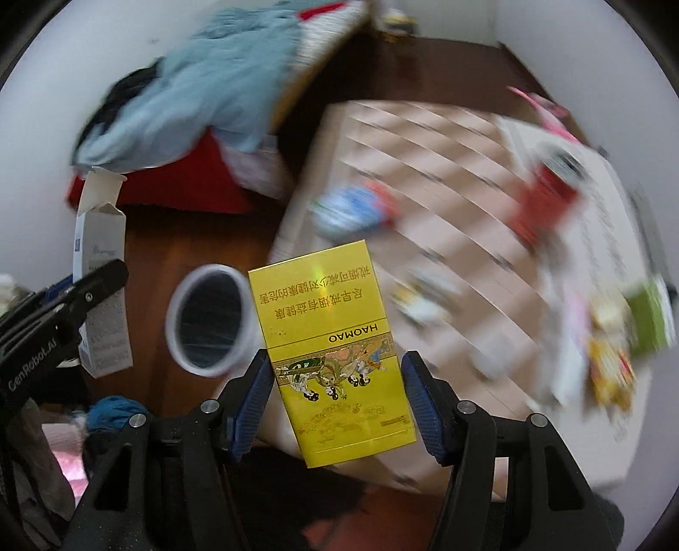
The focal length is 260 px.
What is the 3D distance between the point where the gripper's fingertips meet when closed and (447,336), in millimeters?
135

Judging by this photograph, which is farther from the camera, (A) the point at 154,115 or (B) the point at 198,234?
(B) the point at 198,234

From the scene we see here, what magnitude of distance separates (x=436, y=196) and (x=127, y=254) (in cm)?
146.9

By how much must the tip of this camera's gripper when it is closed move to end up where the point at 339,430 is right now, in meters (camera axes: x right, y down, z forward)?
(0.000, 0.025, -0.029)

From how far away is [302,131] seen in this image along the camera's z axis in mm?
1059

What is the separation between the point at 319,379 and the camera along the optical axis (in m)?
0.10

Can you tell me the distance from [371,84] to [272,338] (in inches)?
62.59

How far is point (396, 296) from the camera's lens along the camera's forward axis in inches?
9.68

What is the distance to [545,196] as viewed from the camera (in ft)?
0.67

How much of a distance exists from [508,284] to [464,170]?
0.16 m

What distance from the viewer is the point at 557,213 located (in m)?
0.21

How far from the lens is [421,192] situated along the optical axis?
0.928 feet

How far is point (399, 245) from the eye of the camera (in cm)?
26.4

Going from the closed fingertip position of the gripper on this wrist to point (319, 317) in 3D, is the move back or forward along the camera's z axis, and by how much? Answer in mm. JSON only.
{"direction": "back", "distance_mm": 26}

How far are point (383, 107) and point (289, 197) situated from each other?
0.59 m

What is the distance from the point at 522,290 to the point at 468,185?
0.14 meters

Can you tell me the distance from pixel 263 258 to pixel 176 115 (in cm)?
52.6

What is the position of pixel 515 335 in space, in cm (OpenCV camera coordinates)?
(16.9, 4.5, 20.5)

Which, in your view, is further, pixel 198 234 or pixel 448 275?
pixel 198 234

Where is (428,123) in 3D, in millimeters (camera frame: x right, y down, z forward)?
(138, -250, 327)

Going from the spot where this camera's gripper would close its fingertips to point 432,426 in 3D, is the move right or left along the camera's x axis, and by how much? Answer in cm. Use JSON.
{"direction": "right", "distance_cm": 2.9}

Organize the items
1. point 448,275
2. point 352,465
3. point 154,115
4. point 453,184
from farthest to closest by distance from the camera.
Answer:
point 154,115, point 453,184, point 448,275, point 352,465

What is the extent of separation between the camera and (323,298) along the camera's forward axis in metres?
0.10

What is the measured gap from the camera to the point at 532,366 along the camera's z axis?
189 mm

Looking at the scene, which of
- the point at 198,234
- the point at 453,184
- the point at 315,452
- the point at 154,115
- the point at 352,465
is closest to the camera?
the point at 315,452

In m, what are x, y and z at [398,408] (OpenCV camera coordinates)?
(0.026, 0.052, 0.102)
